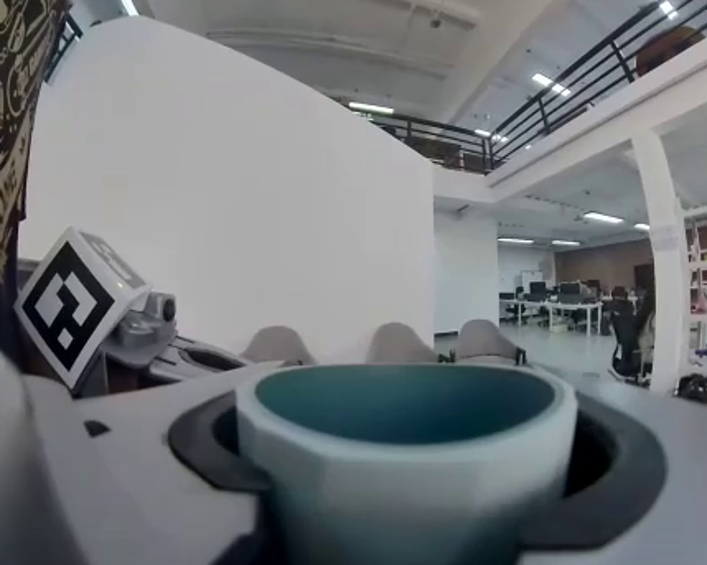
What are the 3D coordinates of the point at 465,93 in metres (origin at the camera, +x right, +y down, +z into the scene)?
(2.201, -3.896, 3.900)

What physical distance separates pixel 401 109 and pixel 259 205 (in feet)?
20.005

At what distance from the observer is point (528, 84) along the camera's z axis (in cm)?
374.6

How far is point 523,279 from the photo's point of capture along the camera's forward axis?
17.379ft

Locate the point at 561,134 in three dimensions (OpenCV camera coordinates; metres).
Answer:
(2.217, -1.582, 1.829)

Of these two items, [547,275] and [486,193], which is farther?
[547,275]

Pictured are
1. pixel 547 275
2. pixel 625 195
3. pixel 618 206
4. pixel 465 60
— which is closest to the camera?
pixel 625 195

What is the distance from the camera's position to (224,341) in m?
1.502

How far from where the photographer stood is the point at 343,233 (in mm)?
1605

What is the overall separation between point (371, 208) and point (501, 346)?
1.349 meters

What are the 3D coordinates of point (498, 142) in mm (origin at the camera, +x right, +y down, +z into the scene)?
(2422, -2370, 3362)

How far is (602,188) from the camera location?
2.460m

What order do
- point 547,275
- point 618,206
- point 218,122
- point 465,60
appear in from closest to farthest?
point 218,122, point 618,206, point 465,60, point 547,275

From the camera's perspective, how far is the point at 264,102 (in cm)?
149.6

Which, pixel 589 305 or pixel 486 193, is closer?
pixel 486 193

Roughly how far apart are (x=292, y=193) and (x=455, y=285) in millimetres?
3885

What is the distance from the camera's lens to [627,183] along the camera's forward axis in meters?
2.098

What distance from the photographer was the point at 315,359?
1582mm

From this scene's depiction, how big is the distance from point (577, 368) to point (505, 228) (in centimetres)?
358.7

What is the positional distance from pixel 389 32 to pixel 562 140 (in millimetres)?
4185

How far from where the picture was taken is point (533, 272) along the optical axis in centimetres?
528.0

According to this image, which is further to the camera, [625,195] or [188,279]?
[625,195]

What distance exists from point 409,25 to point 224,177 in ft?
16.328
